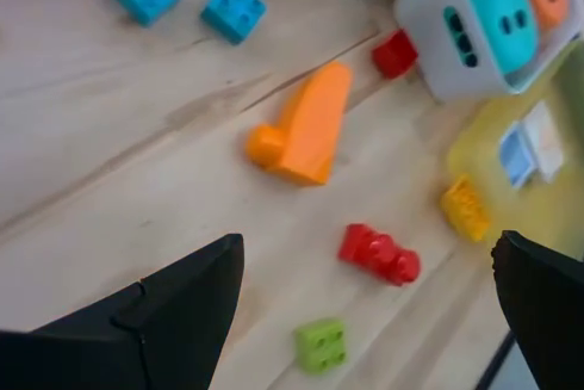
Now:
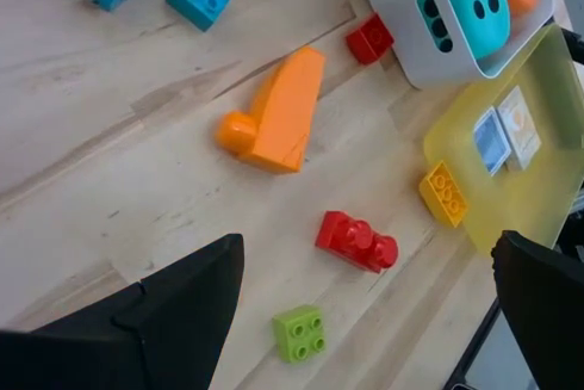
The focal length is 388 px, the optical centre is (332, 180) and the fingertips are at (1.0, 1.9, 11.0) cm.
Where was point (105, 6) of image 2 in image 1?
[143, 23]
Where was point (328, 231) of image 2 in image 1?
[351, 244]
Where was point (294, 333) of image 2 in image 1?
[316, 346]
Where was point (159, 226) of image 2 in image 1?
[188, 235]
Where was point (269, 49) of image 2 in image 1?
[297, 63]
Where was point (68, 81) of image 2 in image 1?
[107, 95]
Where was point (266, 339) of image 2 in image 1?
[288, 351]
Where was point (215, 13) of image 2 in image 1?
[247, 29]
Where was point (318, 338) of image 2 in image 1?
[340, 351]
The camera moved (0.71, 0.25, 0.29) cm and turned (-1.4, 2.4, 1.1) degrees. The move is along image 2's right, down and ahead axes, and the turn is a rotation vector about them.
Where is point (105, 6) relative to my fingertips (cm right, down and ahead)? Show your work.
In image 1: (143, 23)
Lens distortion: small, but the shift is too small to rely on once the turn is undone
Depth ≈ 23.2 cm
Right of the camera ≈ -13.8 cm
Down from the camera ≈ -10.5 cm
From the fingertips = (right, down, depth) - fingertips = (-13.8, -10.5, 23.2) - (1.0, 1.9, 11.0) = (-14.8, -12.4, 12.2) cm
If I closed now, would that point be between the fingertips? no
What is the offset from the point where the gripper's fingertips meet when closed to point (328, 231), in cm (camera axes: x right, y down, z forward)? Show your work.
In image 1: (351, 244)
Lens distortion: small
Without the rotation = (351, 244) rotated by (1.4, -2.4, -1.1) degrees = (336, 234)
Shift in x = 336 - 328 = 8 px, too small to triangulate
Depth ≈ 31.1 cm
Right of the camera = (x - centre x) · depth / focal length = (328 - 332) · 31.1 / 388 = -0.3 cm
Down from the camera = (y - centre y) · depth / focal length = (231 - 180) · 31.1 / 388 = 4.1 cm
From the fingertips = (right, down, depth) - fingertips = (-0.3, 4.1, 31.1) - (1.0, 1.9, 11.0) = (-1.3, 2.2, 20.1) cm
If I closed now, would that point be between the fingertips? no
